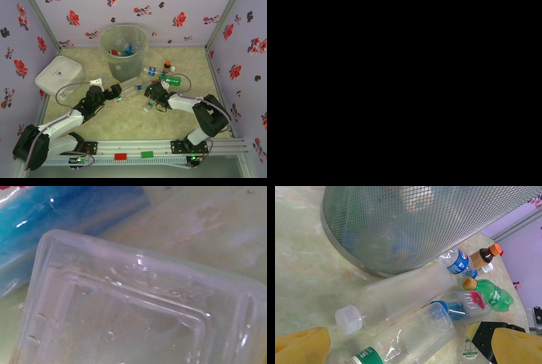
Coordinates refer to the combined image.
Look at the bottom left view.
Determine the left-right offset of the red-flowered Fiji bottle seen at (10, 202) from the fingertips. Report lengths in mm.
26 mm to the left
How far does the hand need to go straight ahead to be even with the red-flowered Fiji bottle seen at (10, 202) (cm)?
about 0.6 cm
